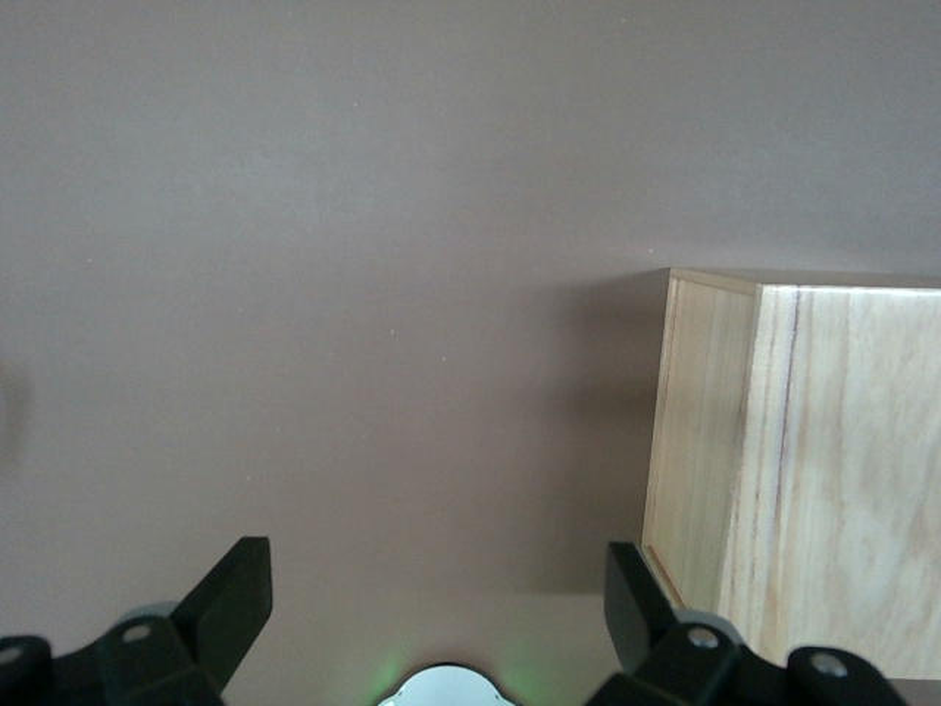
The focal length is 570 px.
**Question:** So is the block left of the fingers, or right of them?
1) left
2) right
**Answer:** 2) right

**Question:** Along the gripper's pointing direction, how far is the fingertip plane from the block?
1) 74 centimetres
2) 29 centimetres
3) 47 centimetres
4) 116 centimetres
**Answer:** 2) 29 centimetres

